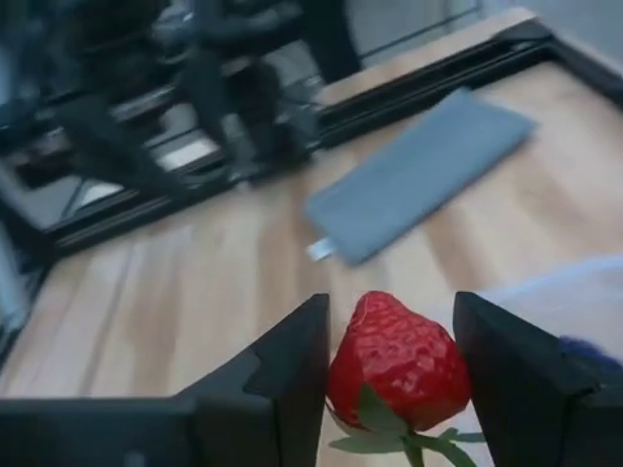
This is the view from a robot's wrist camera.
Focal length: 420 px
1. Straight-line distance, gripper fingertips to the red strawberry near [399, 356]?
0.02 m, roughly.
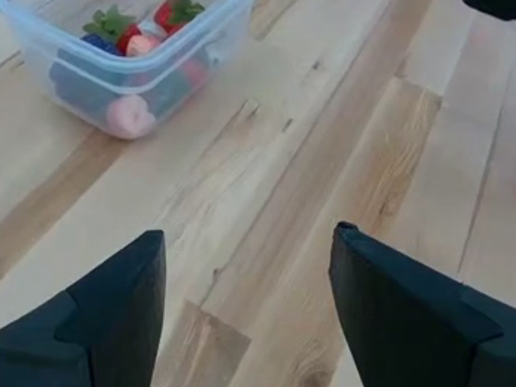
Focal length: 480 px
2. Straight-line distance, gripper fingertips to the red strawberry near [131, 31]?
0.29 m, roughly.
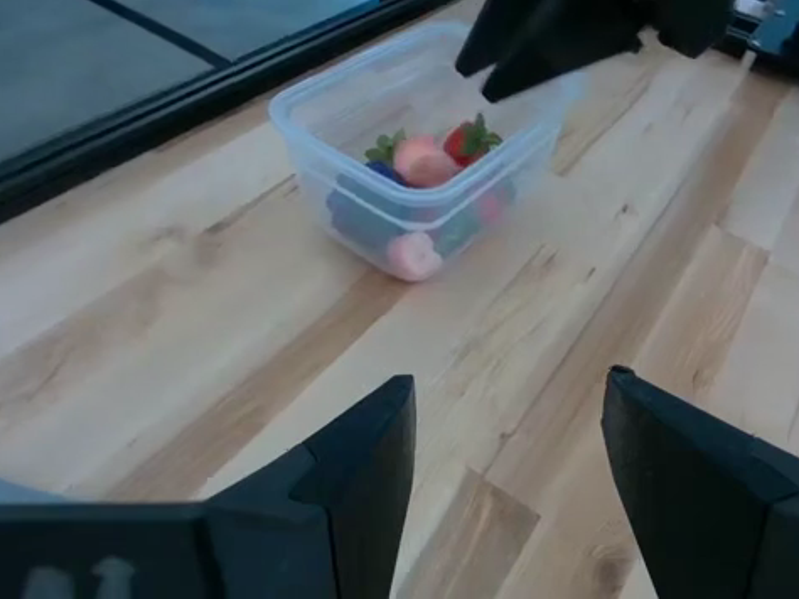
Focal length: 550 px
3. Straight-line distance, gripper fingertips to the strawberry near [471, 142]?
0.31 m, roughly.
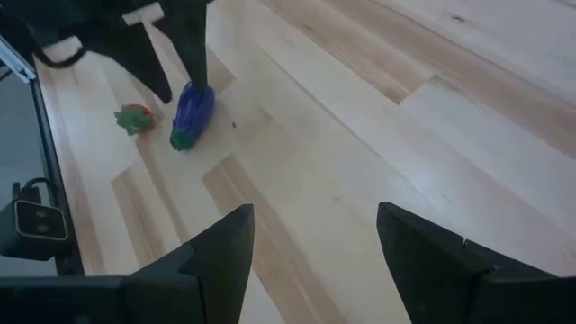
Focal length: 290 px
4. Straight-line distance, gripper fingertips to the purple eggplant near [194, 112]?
0.22 m, roughly.
